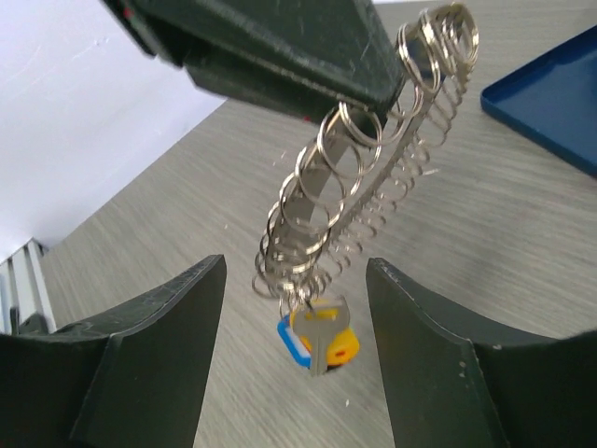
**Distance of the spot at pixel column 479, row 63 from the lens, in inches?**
16.4 in

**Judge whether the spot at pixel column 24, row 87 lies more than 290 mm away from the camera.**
yes

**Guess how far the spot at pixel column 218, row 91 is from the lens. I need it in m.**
0.145 m

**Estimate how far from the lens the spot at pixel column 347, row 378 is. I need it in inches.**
9.9 in

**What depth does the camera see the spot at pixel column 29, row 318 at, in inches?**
17.5 in

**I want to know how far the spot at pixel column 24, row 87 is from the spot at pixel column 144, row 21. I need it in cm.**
54.9 cm

